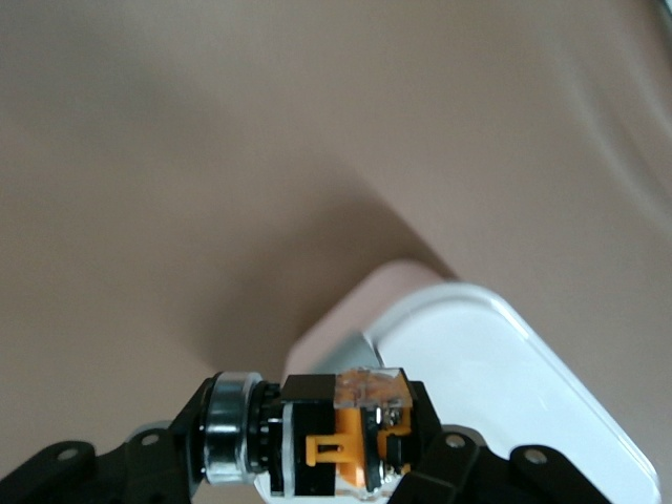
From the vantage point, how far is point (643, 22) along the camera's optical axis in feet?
1.21

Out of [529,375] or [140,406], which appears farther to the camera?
[140,406]

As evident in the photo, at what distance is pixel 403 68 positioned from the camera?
36.3 centimetres

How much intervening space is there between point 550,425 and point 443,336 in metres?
0.12

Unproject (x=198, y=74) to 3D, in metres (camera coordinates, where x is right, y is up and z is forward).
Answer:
(-0.121, 0.158, 0.349)

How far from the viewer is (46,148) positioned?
1.165ft

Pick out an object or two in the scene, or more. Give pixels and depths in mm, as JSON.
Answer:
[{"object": "orange switch", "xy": [339, 436], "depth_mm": 118}]

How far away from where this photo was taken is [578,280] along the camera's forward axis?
0.45 m

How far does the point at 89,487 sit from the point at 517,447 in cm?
11.1

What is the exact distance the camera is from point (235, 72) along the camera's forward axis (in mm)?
351

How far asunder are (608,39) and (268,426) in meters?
0.44

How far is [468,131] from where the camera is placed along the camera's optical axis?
15.16 inches

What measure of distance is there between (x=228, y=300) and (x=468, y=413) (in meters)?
0.25

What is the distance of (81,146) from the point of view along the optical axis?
357mm

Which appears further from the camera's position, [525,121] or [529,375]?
[525,121]

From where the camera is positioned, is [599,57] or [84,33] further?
[599,57]

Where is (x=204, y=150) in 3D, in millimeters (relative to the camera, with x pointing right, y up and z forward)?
(-123, 96, 368)

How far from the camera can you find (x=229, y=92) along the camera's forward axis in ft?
1.17
